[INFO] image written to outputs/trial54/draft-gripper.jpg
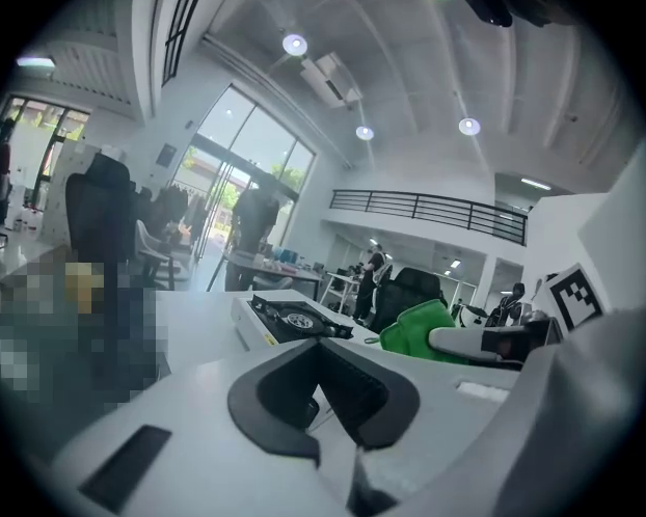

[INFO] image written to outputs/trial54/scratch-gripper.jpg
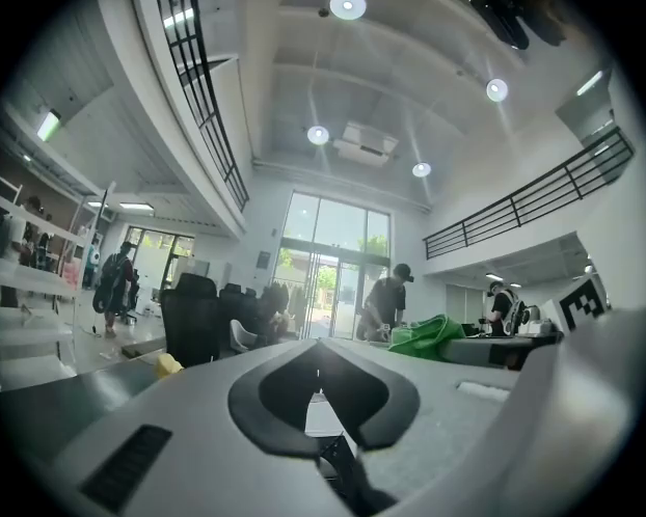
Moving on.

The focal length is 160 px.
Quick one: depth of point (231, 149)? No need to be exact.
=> 2.5 m.
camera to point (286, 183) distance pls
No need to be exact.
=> 4.5 m.
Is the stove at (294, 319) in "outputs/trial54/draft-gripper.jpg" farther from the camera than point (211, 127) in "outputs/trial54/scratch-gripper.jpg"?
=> Nope.
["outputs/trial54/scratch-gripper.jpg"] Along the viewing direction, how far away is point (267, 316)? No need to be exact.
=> 3.3 m.
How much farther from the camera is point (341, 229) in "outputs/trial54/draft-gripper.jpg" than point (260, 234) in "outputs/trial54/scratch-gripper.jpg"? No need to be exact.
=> 2.4 m.
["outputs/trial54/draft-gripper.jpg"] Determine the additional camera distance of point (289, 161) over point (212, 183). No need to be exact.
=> 1.3 m.
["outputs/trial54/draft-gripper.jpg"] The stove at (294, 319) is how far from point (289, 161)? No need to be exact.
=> 5.0 m.
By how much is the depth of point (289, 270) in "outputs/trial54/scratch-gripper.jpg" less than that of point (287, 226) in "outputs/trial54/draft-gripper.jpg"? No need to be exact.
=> 0.8 m.
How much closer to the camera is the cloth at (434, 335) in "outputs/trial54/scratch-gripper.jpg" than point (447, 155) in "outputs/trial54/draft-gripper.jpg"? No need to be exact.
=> 3.3 m.
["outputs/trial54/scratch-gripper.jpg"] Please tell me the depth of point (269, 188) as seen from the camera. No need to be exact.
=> 4.3 m.
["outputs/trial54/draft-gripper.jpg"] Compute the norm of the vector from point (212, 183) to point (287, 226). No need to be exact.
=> 2.4 m.
